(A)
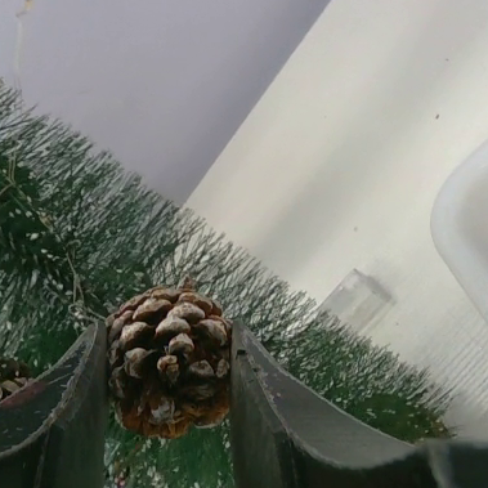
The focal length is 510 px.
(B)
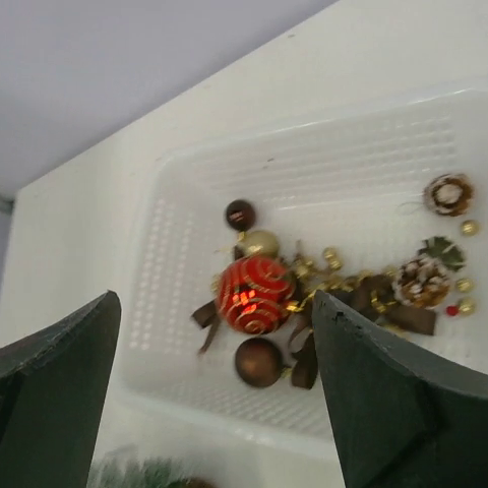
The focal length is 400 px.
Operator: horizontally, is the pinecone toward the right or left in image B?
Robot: Right.
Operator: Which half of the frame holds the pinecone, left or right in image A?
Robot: Left.
